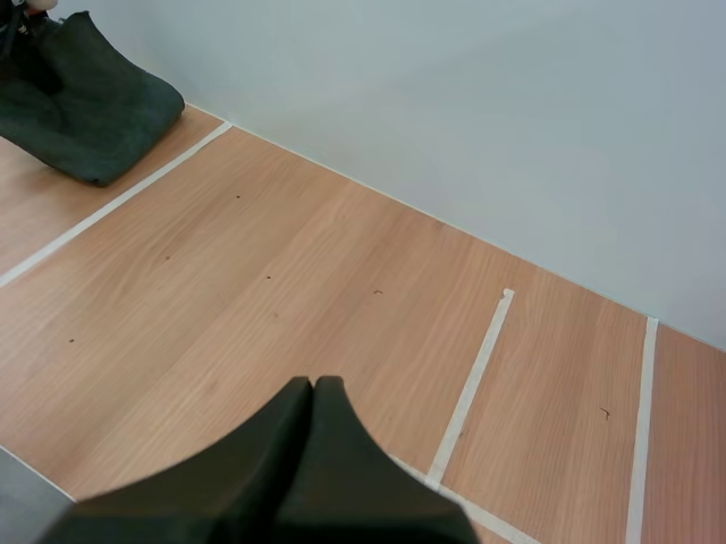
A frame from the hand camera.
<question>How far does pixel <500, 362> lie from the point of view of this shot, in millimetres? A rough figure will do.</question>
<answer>about 446 mm</answer>
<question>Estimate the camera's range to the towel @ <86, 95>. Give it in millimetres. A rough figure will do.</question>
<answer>about 544 mm</answer>
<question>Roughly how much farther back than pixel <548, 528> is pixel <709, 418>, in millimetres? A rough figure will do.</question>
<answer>about 85 mm</answer>
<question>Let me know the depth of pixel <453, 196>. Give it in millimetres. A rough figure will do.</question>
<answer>about 534 mm</answer>
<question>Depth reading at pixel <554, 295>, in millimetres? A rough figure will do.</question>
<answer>about 512 mm</answer>
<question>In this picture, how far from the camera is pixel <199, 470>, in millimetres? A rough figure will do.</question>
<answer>about 64 mm</answer>
